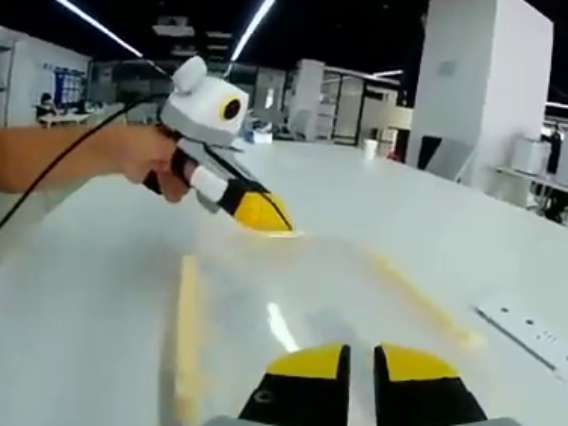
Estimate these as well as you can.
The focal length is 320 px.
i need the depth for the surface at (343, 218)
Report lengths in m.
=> 0.57
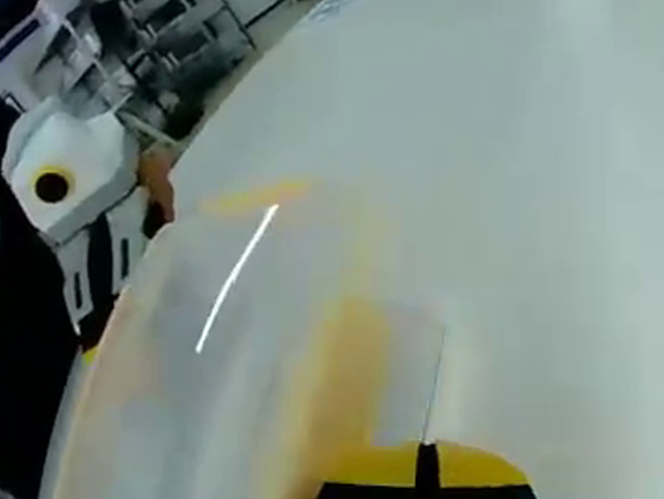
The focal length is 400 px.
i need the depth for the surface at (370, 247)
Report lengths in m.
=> 0.23
